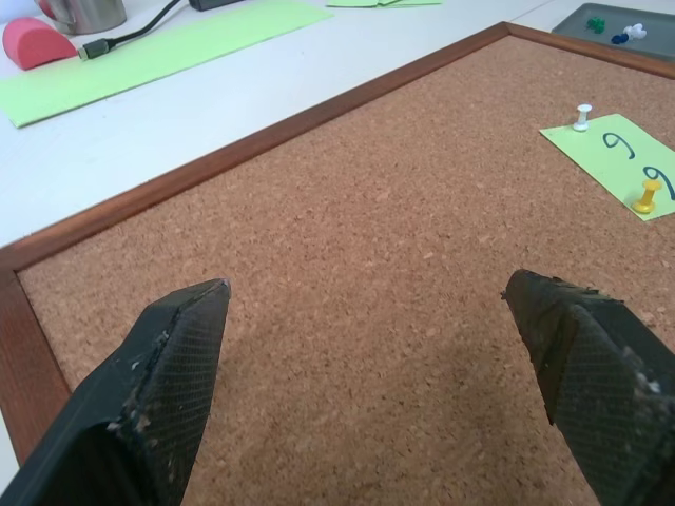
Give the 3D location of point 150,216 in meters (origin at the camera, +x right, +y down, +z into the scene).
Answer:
(-0.086, -0.018, 0.190)

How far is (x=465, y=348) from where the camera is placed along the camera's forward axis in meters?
0.135

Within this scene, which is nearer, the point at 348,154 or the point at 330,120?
the point at 348,154

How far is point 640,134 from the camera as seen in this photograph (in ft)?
0.712

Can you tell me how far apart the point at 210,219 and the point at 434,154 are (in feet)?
0.379

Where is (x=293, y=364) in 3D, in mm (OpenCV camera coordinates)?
(-14, 35, 134)

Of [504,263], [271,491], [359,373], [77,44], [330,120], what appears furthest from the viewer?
[77,44]

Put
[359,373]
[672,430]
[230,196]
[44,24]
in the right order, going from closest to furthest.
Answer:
[672,430], [359,373], [230,196], [44,24]

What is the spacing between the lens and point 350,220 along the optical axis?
180 millimetres

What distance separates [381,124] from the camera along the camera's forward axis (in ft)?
0.774

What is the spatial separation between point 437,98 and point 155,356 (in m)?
0.238

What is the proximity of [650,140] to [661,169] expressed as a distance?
0.027 m

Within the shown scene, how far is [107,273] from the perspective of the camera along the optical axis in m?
0.166

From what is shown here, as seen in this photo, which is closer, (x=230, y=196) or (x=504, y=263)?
(x=504, y=263)

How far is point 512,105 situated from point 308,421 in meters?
0.216

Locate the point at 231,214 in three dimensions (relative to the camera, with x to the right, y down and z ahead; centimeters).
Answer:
(-4.8, -1.8, 18.8)

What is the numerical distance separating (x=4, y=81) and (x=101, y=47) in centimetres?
8.1

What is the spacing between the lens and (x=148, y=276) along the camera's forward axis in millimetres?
164

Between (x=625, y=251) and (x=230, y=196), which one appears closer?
(x=625, y=251)

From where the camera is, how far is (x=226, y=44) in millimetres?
372

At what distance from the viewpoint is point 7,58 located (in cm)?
37.6

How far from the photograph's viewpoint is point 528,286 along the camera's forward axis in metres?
0.093

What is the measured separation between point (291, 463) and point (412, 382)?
43 millimetres
